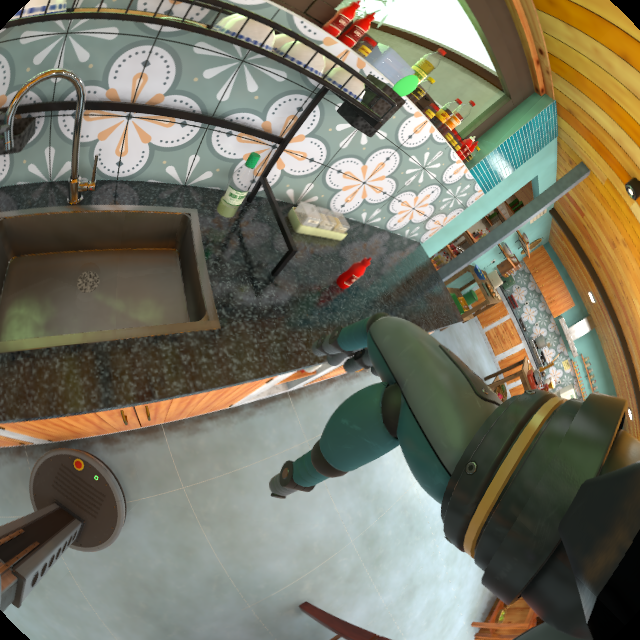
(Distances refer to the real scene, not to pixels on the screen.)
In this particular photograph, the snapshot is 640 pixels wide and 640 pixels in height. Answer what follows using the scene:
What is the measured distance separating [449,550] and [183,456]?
2.60 meters

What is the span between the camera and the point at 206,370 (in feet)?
1.75

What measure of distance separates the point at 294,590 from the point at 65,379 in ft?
5.23

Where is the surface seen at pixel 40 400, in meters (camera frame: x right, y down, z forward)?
(-0.533, 0.154, 0.270)

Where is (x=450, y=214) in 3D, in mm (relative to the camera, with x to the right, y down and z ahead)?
(957, -774, 1637)

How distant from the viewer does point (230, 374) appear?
565 mm

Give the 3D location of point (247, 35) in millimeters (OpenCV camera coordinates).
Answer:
(-114, -448, 219)

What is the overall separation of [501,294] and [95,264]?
5.76 m

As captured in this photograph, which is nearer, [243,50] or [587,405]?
[587,405]

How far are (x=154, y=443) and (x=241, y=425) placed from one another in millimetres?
497

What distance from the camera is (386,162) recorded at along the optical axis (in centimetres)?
100.1

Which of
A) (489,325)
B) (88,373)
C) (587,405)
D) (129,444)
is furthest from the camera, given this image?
(489,325)

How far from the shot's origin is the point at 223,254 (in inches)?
28.11

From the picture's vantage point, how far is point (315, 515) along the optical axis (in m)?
1.26

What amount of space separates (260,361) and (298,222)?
22.64 inches

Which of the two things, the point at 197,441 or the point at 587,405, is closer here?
the point at 587,405

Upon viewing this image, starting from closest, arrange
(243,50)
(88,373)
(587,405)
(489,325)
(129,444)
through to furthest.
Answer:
1. (587,405)
2. (88,373)
3. (243,50)
4. (129,444)
5. (489,325)

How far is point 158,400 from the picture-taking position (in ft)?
1.47

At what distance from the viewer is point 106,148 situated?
0.46m

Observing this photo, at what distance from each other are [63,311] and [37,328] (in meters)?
0.10

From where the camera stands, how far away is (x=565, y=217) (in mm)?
1963

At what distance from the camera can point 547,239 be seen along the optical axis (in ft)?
11.96

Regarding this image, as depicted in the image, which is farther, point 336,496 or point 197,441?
point 336,496
